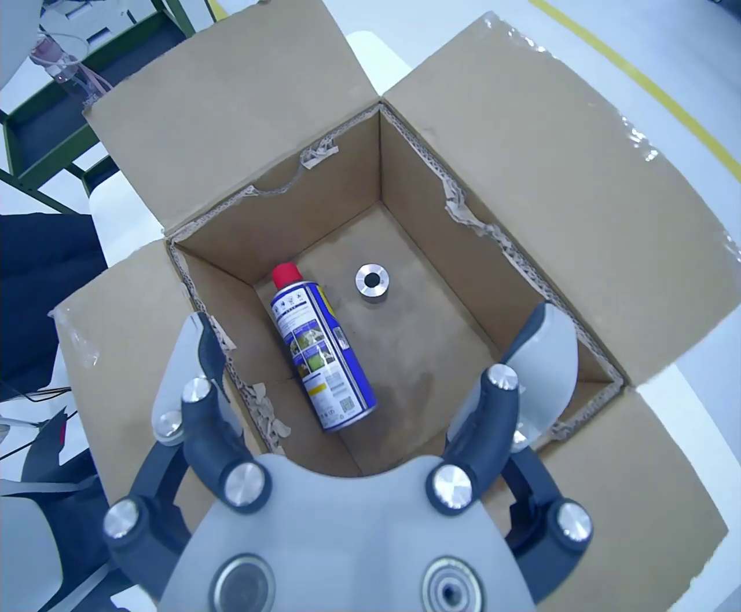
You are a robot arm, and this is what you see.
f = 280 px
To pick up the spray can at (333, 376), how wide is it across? approx. 6 centimeters
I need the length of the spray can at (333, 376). approx. 19 centimeters
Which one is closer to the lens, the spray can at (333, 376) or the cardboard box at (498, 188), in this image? the cardboard box
